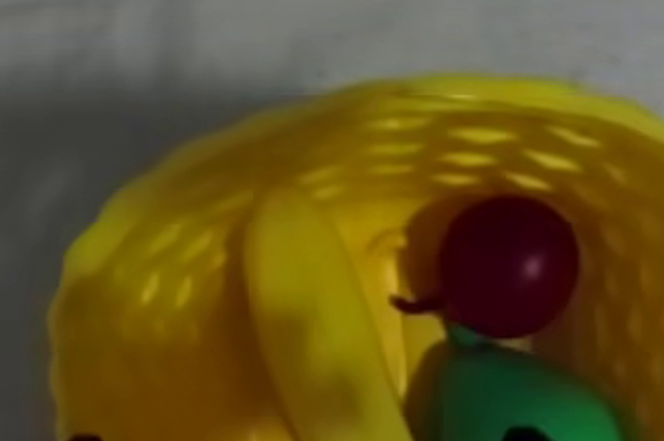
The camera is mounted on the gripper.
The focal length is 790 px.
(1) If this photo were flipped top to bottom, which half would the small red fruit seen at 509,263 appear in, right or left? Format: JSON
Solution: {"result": "right"}
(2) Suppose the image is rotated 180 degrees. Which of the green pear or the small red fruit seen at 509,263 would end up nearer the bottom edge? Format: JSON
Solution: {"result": "the small red fruit"}
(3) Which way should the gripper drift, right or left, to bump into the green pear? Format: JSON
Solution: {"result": "right"}
